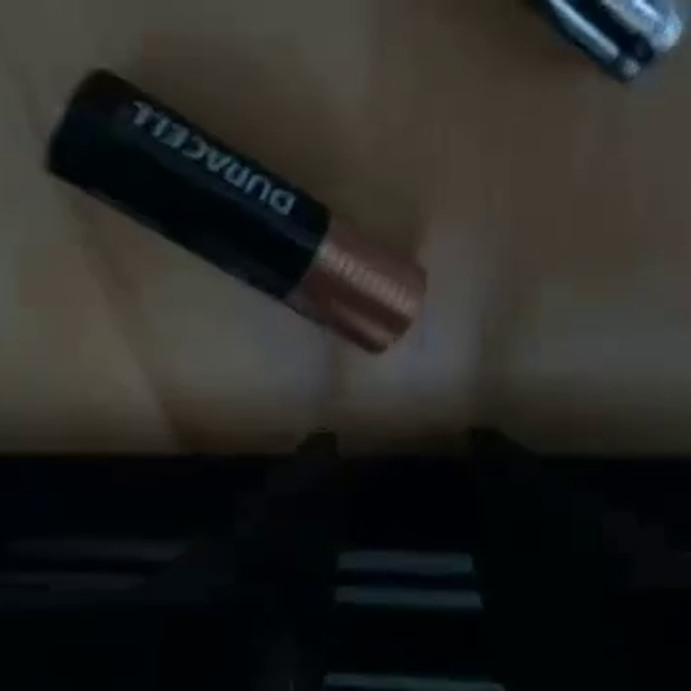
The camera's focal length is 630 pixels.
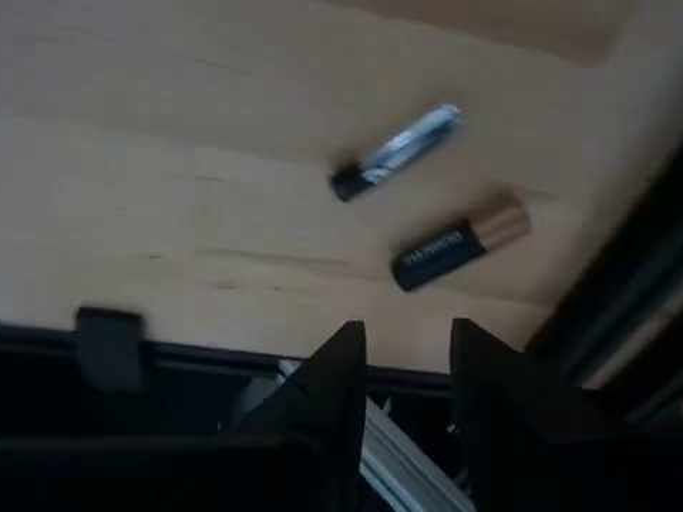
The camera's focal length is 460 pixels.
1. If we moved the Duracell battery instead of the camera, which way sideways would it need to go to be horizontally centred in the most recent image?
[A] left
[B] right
A
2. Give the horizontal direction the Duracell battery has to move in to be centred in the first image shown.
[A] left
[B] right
B
